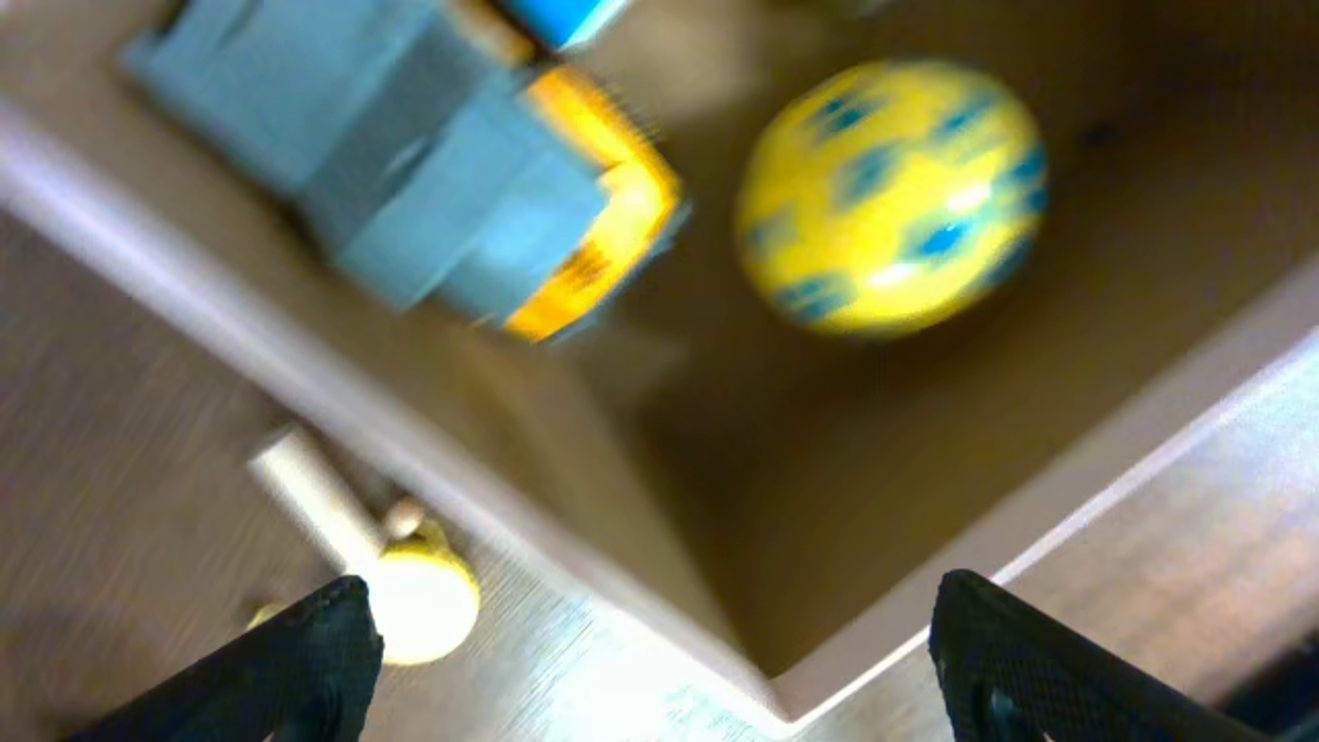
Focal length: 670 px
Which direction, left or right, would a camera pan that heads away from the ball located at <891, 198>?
left
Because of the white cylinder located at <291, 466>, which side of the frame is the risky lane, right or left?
left
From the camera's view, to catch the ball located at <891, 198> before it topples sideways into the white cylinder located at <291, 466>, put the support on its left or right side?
left
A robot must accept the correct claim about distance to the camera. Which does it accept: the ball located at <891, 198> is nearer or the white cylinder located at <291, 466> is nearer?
the ball is nearer
